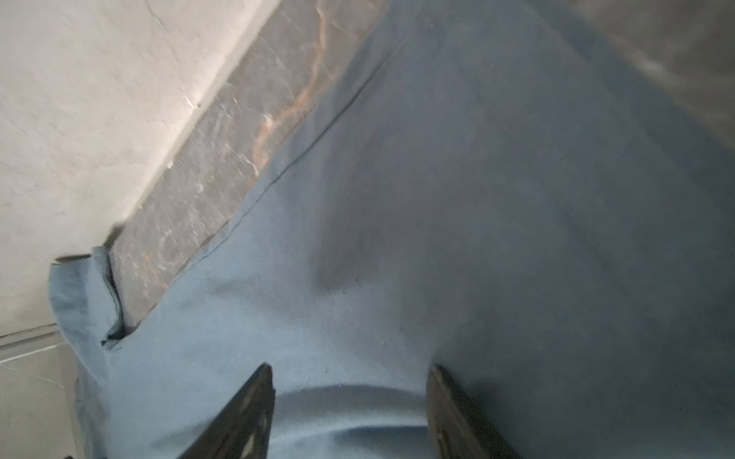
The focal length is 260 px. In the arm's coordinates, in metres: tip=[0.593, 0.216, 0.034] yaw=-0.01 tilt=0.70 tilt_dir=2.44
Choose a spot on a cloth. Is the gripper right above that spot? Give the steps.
Cloth: at (486, 220)
Where the gripper would land: (371, 355)
Offset right in the picture: about 0.042 m
Offset up in the picture: about 0.053 m
Picture right, in the arm's axes = (cos(yaw), sin(yaw)) = (cos(-0.01), sin(-0.01)) = (1.000, -0.010)
Picture up, in the arm's axes = (-sin(yaw), cos(yaw)) = (0.010, 1.000)
Move = offset right * picture right + offset up * picture up = 0.042 * (1.000, -0.010) + 0.053 * (0.010, 1.000) = (0.043, 0.053) m
Goal = tip + move = (0.593, 0.216) + (0.043, 0.053) = (0.636, 0.269) m
Distance to move = sqrt(0.043^2 + 0.053^2) = 0.068 m
Lined up (within 0.02 m)? 0.068 >= 0.02, so no
